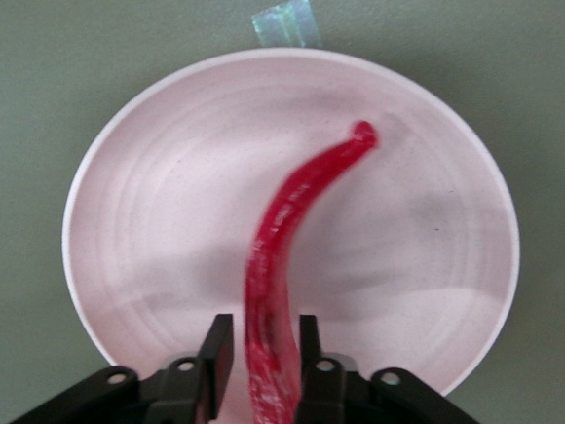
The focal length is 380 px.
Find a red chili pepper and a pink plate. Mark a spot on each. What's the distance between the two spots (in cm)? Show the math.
Red chili pepper: at (276, 257), depth: about 16.8 cm
Pink plate: at (159, 218), depth: about 17.4 cm
Offset across the image: about 5.7 cm
Depth offset = 17.4 - 16.8 = 0.6 cm
Straight-line distance = sqrt(offset across the image^2 + depth offset^2) = sqrt(5.7^2 + 0.6^2) = 5.7 cm
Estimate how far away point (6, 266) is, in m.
0.197
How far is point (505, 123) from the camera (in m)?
0.159
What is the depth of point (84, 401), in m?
0.098
